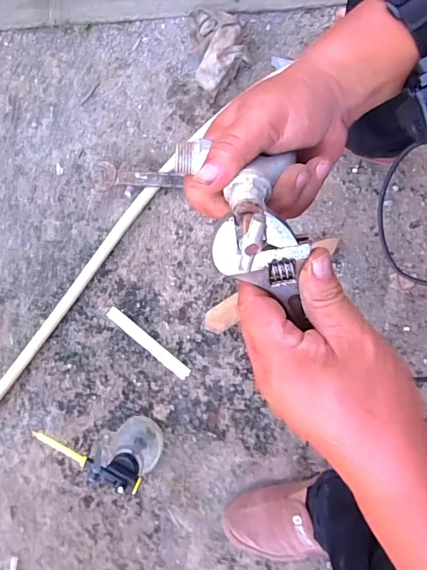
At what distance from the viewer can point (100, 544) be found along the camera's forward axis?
76.5cm

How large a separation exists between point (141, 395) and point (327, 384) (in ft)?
1.874

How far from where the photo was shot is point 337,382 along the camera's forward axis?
235mm

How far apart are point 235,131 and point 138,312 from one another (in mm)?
568

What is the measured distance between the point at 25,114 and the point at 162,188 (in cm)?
31.0

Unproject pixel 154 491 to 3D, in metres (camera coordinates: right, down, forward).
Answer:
(-0.101, 0.315, 0.766)

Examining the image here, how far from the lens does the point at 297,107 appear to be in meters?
0.229

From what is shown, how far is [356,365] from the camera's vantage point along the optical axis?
0.237 m

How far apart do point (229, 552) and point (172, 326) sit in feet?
1.176

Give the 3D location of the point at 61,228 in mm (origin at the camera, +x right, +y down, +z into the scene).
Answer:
(-281, -116, 752)

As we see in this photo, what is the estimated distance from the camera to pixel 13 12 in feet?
2.347

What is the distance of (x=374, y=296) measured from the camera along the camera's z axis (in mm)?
750

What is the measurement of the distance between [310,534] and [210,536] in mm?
170

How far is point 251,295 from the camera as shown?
25.4 centimetres

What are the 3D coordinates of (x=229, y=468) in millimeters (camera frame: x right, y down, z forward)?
(23, 278, 767)

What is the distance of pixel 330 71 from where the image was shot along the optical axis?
0.833ft

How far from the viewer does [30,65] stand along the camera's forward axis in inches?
29.09

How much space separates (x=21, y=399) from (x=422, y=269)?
2.361 ft
